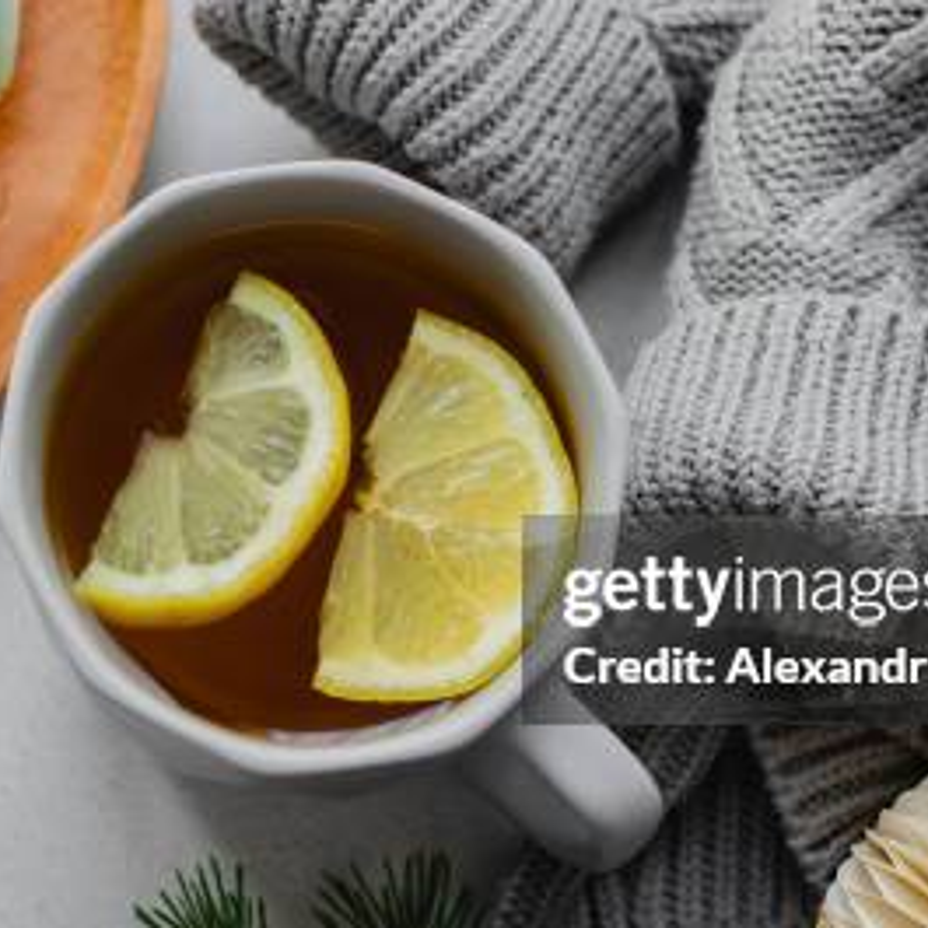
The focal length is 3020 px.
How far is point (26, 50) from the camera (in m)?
0.51
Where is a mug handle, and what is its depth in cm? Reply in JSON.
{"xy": [569, 782], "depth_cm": 42.5}
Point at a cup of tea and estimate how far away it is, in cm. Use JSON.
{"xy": [320, 492], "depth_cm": 43.4}
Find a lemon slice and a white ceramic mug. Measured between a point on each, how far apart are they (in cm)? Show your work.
Lemon slice: at (442, 523), depth ≈ 43.6 cm
White ceramic mug: at (467, 730), depth ≈ 40.9 cm
Offset across the image ≈ 2.8 cm
Depth offset = 43.6 − 40.9 = 2.7 cm
Straight-line distance = √(offset across the image² + depth offset²) = √(2.8² + 2.7²) = 3.9 cm
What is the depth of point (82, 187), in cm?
50.6
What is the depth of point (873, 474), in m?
0.45
